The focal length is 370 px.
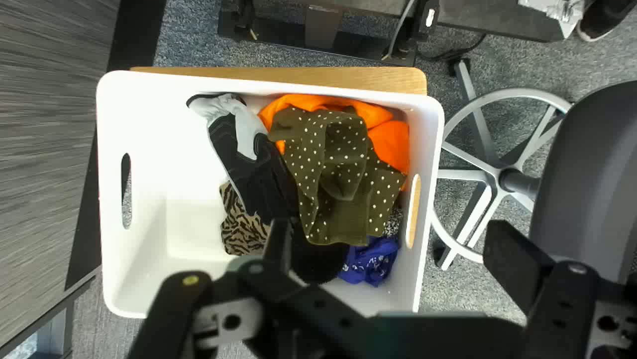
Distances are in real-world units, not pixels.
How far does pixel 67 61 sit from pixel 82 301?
3.231 feet

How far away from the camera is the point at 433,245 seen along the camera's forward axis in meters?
1.32

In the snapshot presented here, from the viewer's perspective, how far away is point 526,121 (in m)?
1.27

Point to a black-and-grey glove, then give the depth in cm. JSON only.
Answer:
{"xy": [250, 164], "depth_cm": 52.7}

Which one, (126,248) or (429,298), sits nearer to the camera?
(126,248)

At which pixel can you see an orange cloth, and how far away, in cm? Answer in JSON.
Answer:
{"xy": [390, 145], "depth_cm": 50.7}

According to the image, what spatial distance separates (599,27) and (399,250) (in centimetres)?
113.8

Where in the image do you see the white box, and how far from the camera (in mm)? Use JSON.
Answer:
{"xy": [144, 94], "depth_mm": 463}

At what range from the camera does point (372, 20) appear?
1160 mm

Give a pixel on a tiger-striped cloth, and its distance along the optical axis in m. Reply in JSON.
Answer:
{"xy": [241, 227], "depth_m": 0.556}

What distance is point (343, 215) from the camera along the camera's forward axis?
0.49 meters

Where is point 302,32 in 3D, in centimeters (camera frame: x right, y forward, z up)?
(-5.3, 114.4, 46.8)

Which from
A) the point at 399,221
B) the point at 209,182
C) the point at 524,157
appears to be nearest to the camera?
the point at 399,221

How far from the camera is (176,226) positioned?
0.60 m

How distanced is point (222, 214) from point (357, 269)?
23.1cm

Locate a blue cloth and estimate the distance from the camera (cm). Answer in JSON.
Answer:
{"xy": [371, 262], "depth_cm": 53.8}

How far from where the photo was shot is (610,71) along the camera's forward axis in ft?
4.09

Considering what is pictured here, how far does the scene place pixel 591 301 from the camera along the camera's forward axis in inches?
3.72

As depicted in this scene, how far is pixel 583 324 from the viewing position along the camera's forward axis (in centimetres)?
8.5

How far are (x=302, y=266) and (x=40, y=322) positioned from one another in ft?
2.88

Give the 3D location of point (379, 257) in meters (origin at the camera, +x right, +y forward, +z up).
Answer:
(0.089, 0.533, -0.111)

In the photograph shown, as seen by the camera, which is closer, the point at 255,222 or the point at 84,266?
the point at 255,222
